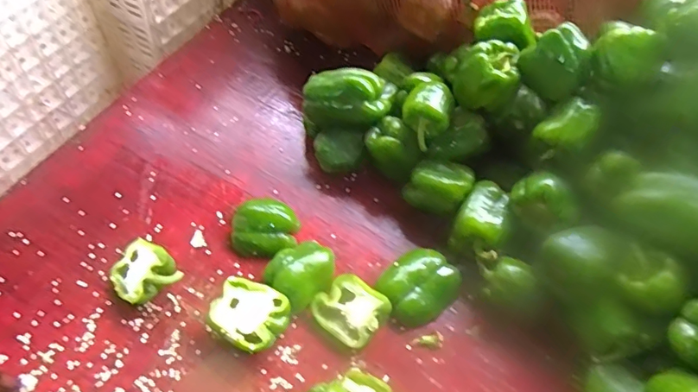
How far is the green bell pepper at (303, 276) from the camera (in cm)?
58.4
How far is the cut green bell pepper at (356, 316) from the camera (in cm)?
56.0
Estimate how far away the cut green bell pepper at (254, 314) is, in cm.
55.3
